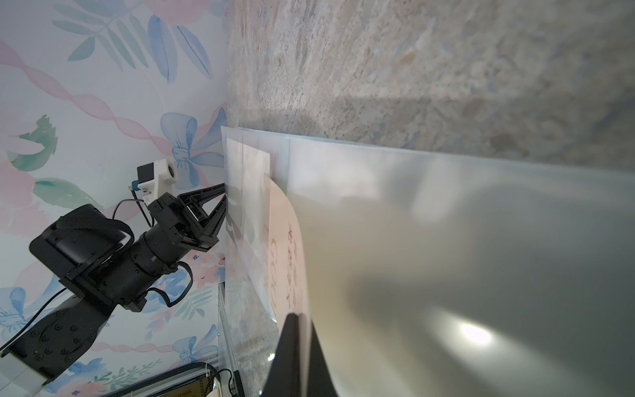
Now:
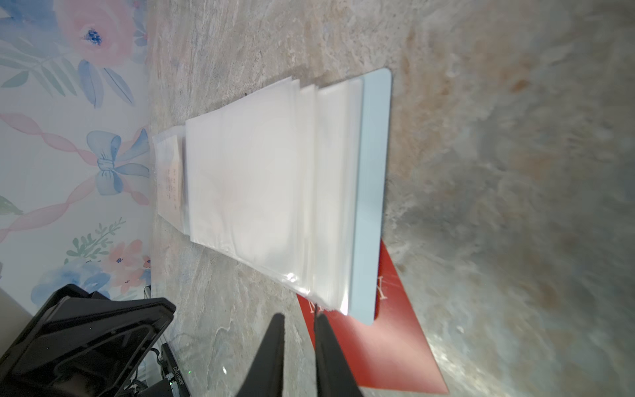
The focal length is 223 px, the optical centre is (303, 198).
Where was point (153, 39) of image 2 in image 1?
out of view
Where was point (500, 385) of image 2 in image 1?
out of view
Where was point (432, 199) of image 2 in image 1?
out of view
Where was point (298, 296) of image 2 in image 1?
out of view
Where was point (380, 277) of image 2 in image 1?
out of view
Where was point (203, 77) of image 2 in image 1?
[345, 23]
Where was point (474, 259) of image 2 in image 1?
out of view
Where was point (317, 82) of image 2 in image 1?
out of view
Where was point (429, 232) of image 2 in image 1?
out of view
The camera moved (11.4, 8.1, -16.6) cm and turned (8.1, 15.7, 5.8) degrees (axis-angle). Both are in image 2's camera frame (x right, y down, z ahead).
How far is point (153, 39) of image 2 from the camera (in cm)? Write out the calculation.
Match in image 1: out of view, so can't triangulate
Depth by eye ≈ 44.2 cm
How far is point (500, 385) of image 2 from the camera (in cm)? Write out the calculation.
Match in image 1: out of view, so can't triangulate
Depth by eye ≈ 10.0 cm
